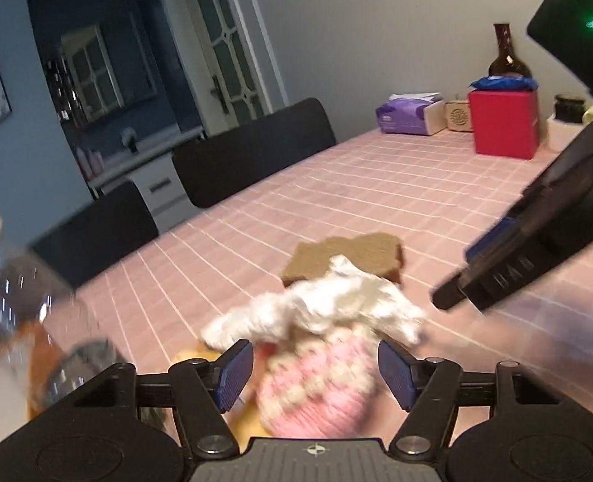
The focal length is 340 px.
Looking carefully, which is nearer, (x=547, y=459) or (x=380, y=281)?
(x=547, y=459)

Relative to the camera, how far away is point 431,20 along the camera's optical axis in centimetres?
62.2

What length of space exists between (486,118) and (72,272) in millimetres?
848

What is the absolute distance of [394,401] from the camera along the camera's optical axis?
0.211 m

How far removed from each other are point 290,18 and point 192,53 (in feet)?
3.287

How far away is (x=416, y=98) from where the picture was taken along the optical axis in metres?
0.736

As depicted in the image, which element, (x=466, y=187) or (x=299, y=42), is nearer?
(x=466, y=187)

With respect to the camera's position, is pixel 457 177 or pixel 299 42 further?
pixel 299 42

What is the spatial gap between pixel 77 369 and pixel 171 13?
82.63 inches

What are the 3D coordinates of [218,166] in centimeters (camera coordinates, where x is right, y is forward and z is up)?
(-18.2, 76.9, 17.7)

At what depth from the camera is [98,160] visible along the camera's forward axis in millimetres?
1972

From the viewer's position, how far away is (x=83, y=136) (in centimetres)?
191.0

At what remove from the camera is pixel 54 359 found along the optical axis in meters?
0.124

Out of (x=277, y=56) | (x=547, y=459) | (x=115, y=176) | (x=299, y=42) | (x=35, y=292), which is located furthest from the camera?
(x=115, y=176)

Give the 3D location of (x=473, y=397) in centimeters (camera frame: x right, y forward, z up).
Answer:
(5.4, 8.6, -4.7)

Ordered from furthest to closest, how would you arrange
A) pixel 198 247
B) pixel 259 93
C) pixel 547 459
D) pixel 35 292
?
pixel 259 93, pixel 198 247, pixel 35 292, pixel 547 459

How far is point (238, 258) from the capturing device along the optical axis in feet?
1.531

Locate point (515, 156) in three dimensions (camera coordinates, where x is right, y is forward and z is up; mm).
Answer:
(384, 497, 157)

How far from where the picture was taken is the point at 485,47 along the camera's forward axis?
55.8 cm

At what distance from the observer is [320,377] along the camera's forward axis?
0.659ft

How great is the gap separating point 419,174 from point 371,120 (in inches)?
19.73

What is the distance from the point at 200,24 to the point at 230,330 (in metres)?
1.951

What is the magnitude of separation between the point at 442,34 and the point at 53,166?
1.817 m
